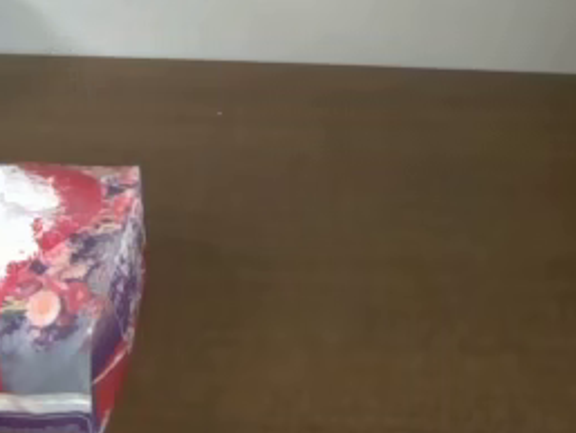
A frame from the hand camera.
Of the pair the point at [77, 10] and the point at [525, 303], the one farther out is the point at [77, 10].
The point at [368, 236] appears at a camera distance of 422 mm.
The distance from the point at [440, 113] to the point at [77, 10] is 310 mm.
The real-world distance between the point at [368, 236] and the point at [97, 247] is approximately 171 mm.
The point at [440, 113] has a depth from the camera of 562 mm.
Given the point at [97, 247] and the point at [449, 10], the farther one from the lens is the point at [449, 10].
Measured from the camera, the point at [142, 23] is 598 mm away.
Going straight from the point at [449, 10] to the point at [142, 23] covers 258 mm.
